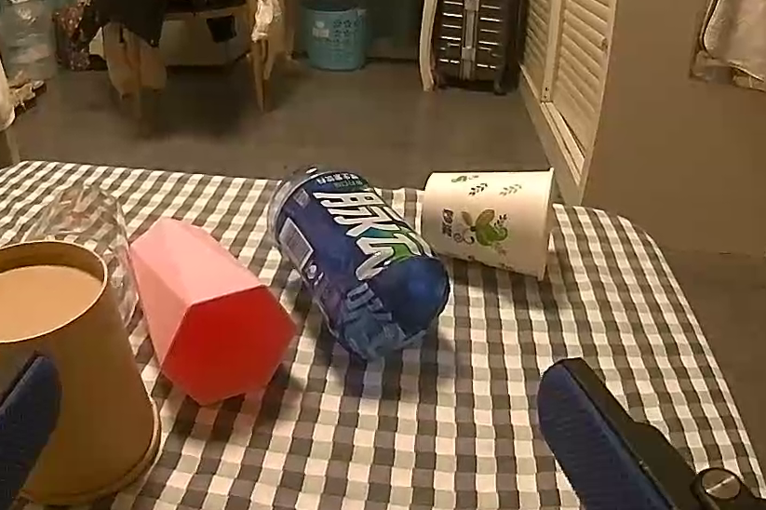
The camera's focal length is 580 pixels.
Toward the brown paper cup at pixel <103, 442>, does the pink faceted plastic cup at pixel <221, 332> need to move up or down in the image?
Answer: down
In the picture, would the brown paper cup at pixel <103, 442> be moved right or left to get to the pink faceted plastic cup at pixel <221, 332>?
Answer: right
Is the pink faceted plastic cup at pixel <221, 332> under 3 centimetres across?
Answer: No
